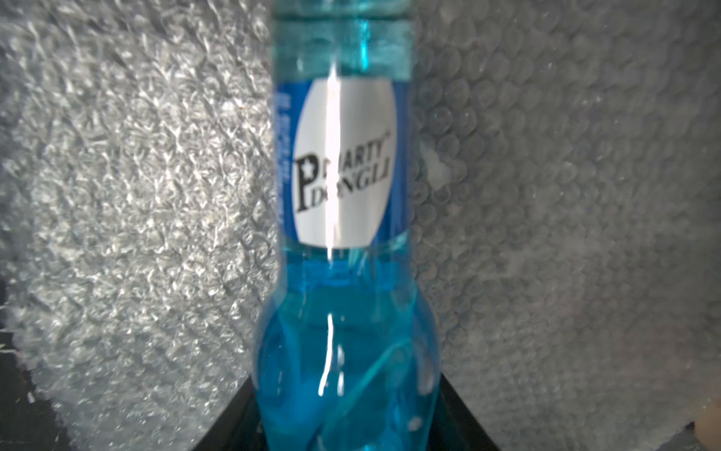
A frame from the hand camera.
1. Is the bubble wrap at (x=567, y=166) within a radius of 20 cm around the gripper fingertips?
Yes
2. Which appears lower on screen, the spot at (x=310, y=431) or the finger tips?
The spot at (x=310, y=431)
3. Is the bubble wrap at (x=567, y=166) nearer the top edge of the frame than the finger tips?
Yes
